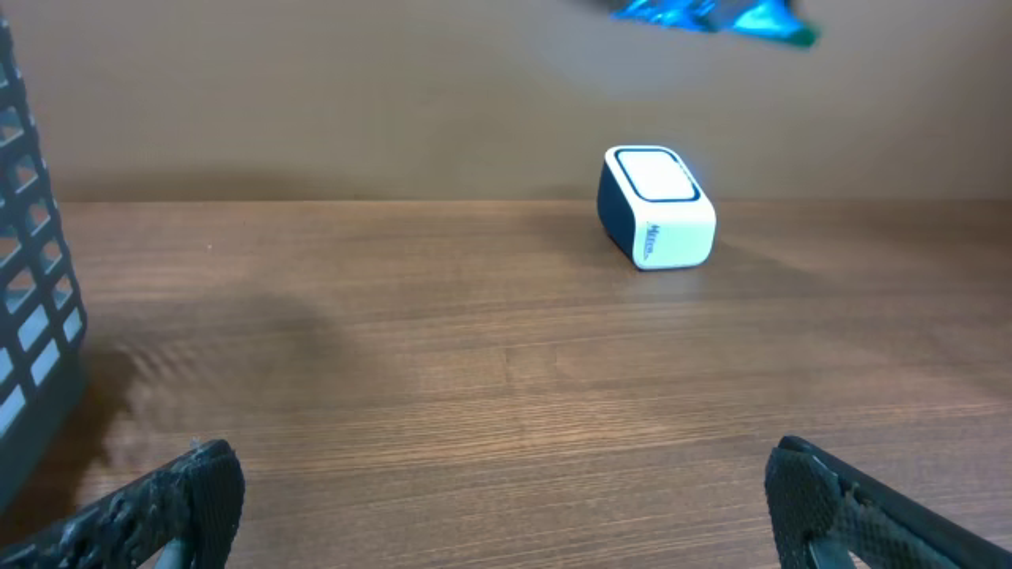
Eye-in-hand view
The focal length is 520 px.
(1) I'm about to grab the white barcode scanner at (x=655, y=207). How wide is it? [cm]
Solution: 11.4 centimetres
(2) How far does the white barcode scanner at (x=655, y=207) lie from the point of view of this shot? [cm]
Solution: 47.9 centimetres
